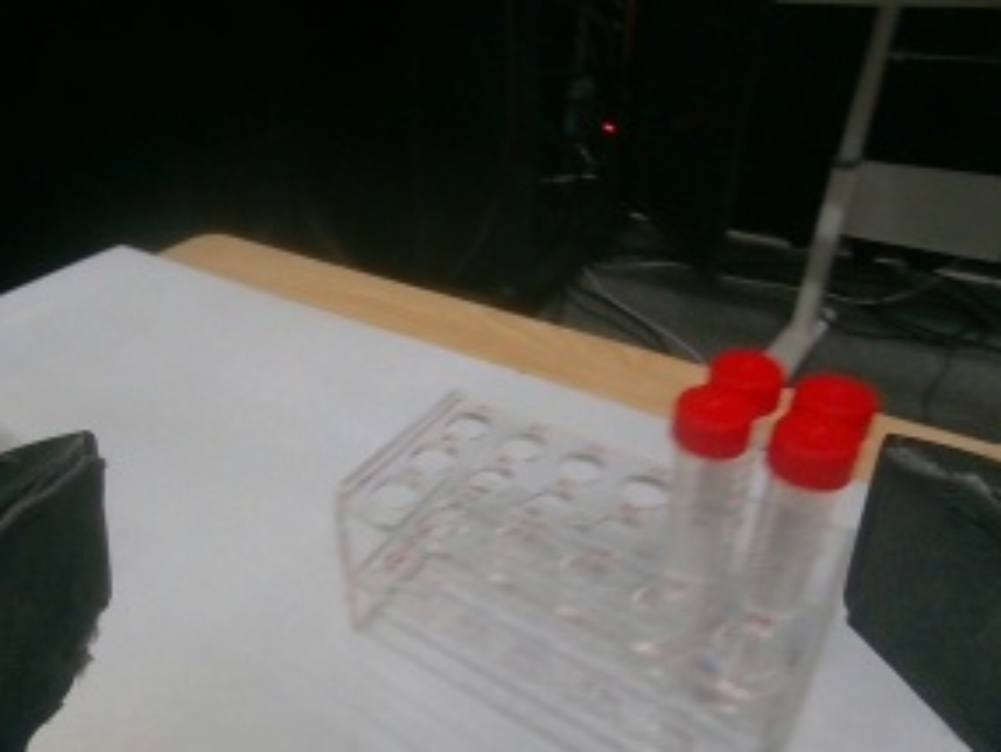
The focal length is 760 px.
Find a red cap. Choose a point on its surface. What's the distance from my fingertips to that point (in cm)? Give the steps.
Where the fingertips would meet: pixel (457, 463), depth: about 11.2 cm
Red cap: pixel (715, 414), depth: about 20.1 cm
Ahead = object depth - fingertip depth = 20.1 - 11.2 = 8.9 cm
Right of the fingertips: about 7.5 cm
Down from the fingertips: about -0.8 cm
Straight-line distance = sqrt(ahead^2 + right^2 + down^2) = sqrt(8.9^2 + 7.5^2 + (-0.8)^2) = 11.7 cm
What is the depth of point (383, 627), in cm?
30.8
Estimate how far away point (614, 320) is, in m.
1.785
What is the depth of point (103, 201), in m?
1.344
